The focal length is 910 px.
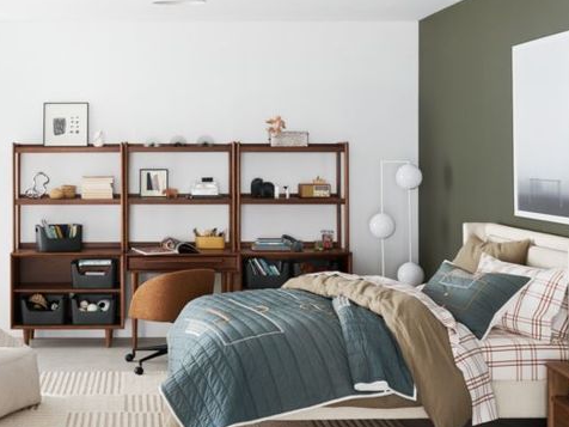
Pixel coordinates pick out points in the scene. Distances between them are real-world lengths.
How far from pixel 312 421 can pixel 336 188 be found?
3.05 m

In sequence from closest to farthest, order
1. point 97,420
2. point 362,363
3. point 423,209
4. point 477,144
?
point 362,363
point 97,420
point 477,144
point 423,209

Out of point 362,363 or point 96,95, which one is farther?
point 96,95

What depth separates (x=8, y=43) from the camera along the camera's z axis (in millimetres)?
7529

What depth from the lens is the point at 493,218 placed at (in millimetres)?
6170

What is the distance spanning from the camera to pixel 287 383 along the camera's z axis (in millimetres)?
4083

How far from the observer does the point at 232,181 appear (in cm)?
743

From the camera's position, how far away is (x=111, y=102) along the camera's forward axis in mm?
7593

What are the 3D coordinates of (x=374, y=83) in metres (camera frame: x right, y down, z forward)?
(0.76, -1.10, 7.73)

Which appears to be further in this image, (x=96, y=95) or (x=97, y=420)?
(x=96, y=95)

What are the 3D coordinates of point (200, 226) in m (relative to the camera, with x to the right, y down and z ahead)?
(-0.71, 0.11, 7.66)

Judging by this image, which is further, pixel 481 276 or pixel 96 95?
pixel 96 95

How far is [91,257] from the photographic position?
722cm

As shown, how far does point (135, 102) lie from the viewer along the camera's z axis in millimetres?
7605

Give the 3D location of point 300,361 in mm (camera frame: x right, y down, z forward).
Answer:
(74, 679, 4167)

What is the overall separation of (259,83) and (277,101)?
8.3 inches

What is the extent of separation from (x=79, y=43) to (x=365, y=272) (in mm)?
3063

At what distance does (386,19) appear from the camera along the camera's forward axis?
25.0 feet

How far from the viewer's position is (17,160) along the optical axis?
24.4ft

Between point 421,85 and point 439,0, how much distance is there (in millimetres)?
1066

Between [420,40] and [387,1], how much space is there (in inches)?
39.1

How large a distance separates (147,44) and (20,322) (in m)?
2.49

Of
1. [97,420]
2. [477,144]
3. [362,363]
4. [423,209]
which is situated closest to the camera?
[362,363]
